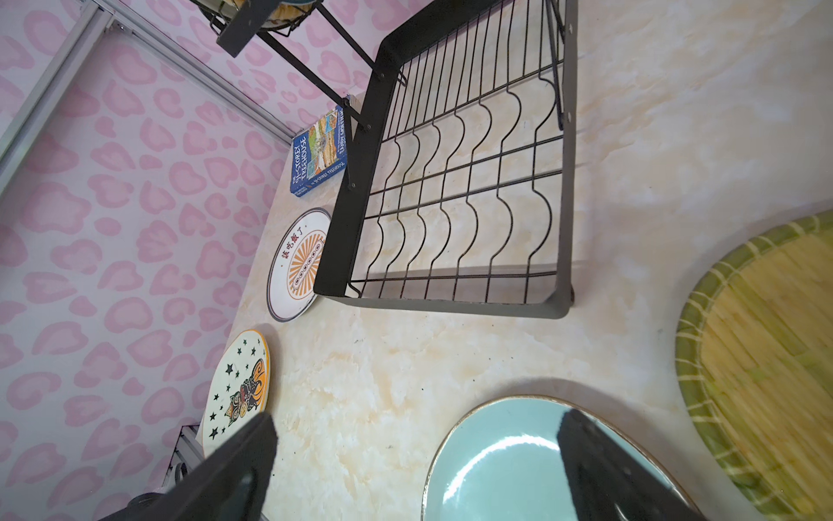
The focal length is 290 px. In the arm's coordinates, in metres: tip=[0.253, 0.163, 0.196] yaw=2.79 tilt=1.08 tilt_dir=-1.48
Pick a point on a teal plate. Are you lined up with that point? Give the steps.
Teal plate: at (496, 473)
Going straight down, the gripper lands at: (562, 419)
Offset right in the image ≈ -0.056 m
Offset up in the image ≈ -0.036 m
Image right, in the arm's axes = (cos(yaw), sin(yaw)) = (cos(2.79), sin(2.79)) = (-0.939, 0.344)
Image up, in the arm's axes = (-sin(yaw), cos(yaw)) = (-0.344, -0.939)
Move = offset right × image right + offset up × image up = -0.056 × (-0.939, 0.344) + (-0.036) × (-0.344, -0.939) = (0.065, 0.015) m
Goal = tip + move = (0.253, 0.163) + (0.065, 0.015) = (0.318, 0.178) m
Distance to move = √(0.065² + 0.015²) = 0.067 m
Lined up (within 0.02 m)? 0.067 ≥ 0.02, so no
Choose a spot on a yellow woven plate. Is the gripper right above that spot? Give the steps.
Yellow woven plate: at (756, 319)
Going straight down, the gripper lands at: (562, 419)
Offset right in the image ≈ 0.122 m
Offset up in the image ≈ 0.050 m
Image right, in the arm's axes = (cos(yaw), sin(yaw)) = (cos(2.79), sin(2.79)) = (-0.939, 0.344)
Image up, in the arm's axes = (-sin(yaw), cos(yaw)) = (-0.344, -0.939)
Move = offset right × image right + offset up × image up = 0.122 × (-0.939, 0.344) + 0.050 × (-0.344, -0.939) = (-0.132, -0.005) m
Goal = tip + move = (0.253, 0.163) + (-0.132, -0.005) = (0.121, 0.158) m
Distance to move = √((-0.132)² + (-0.005)²) = 0.132 m
Lined up (within 0.02 m)? 0.132 ≥ 0.02, so no
